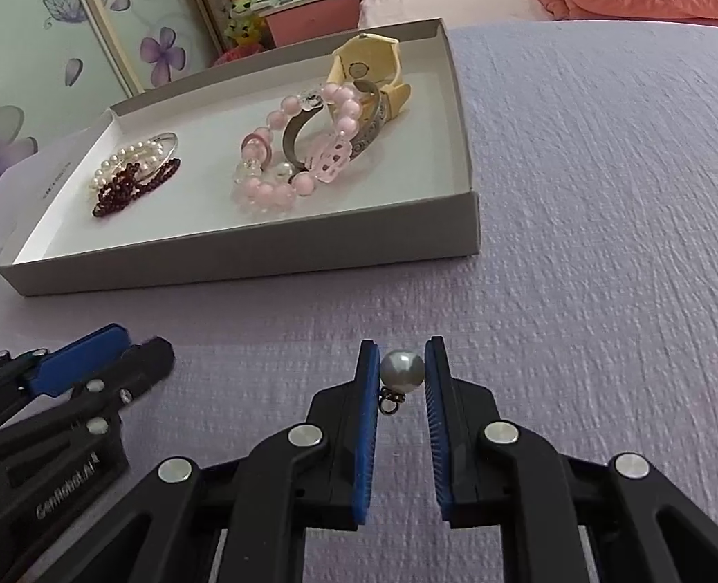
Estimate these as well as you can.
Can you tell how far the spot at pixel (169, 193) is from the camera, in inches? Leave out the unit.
10.5
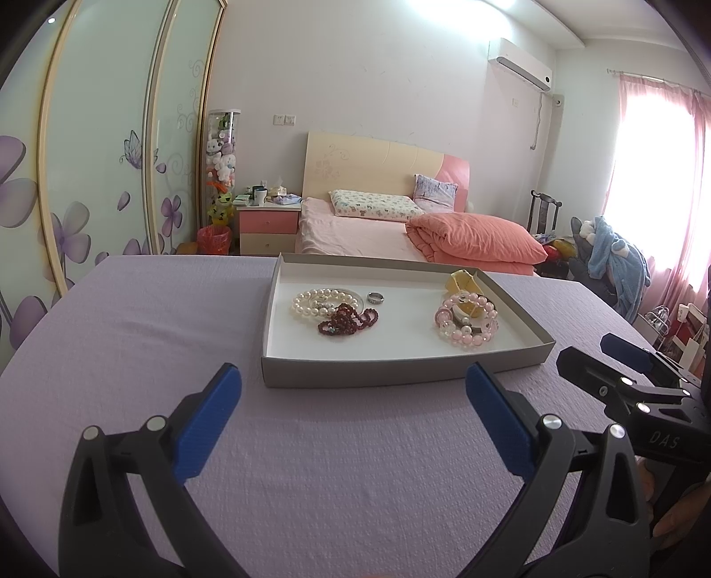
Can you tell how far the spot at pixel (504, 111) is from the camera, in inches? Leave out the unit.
80.4
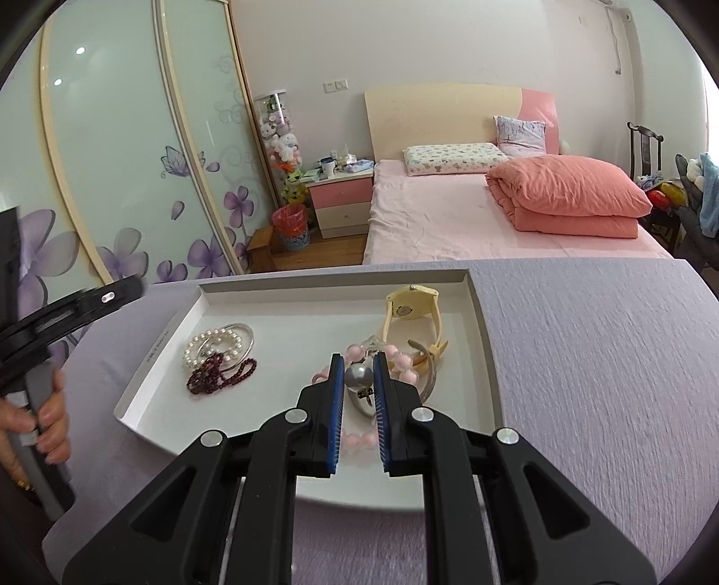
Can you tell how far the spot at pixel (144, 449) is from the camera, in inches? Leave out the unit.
6.9
